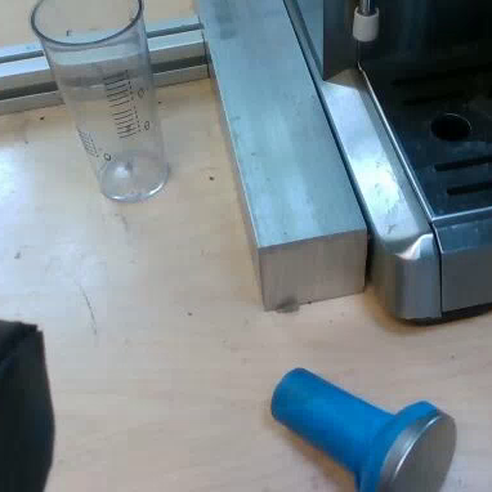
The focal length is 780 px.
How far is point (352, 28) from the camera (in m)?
0.397
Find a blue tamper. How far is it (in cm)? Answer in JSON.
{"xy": [401, 452], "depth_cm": 28.2}
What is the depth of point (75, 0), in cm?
38.7
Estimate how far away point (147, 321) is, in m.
0.385
